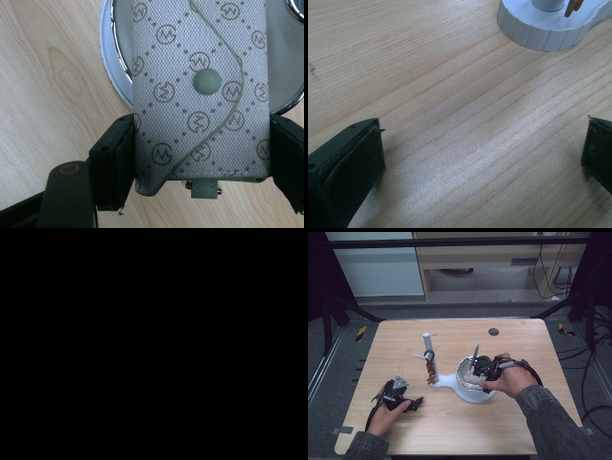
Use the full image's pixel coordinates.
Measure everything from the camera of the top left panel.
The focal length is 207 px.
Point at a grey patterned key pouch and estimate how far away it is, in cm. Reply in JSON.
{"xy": [201, 90], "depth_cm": 7.3}
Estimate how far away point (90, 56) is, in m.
0.18
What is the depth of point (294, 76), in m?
0.12
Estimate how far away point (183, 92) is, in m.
0.07
